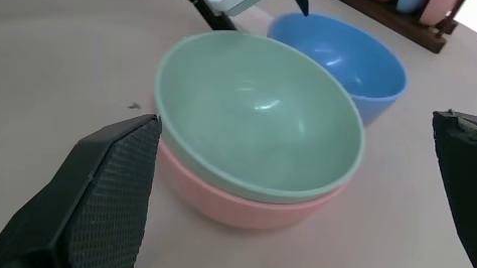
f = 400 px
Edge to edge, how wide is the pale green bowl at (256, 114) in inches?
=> 5
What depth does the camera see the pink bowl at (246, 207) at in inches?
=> 8
